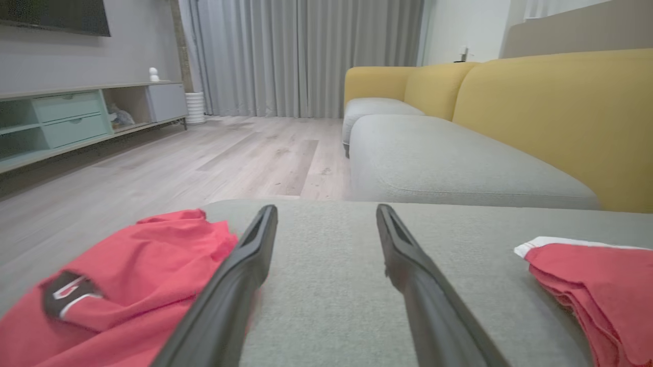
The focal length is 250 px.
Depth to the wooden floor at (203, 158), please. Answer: ~184.0 centimetres.
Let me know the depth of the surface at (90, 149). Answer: ~199.3 centimetres.
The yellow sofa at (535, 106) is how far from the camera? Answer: ~85.3 centimetres.
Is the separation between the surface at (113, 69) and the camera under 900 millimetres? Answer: No.
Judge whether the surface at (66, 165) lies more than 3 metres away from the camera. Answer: No.
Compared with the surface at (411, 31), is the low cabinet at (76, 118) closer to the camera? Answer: Yes.
